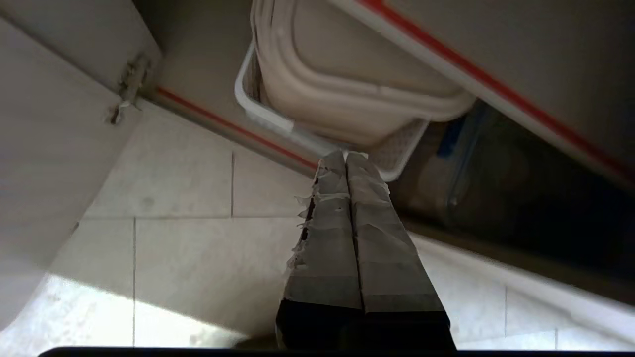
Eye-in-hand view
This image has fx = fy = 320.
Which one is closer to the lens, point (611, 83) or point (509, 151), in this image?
Checking point (611, 83) against point (509, 151), the one with less depth is point (611, 83).
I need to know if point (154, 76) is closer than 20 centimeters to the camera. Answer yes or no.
no
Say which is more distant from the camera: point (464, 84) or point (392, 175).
Measured from the camera, the farther of point (464, 84) and point (392, 175) is point (392, 175).
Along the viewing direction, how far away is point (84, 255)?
From the look of it, point (84, 255) is 60.1 centimeters from the camera.
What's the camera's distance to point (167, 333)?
The distance between the camera and point (167, 333) comes out to 64.4 centimeters.
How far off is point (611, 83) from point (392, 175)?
Measured point to point, point (392, 175) and point (611, 83) are 24.9 centimeters apart.
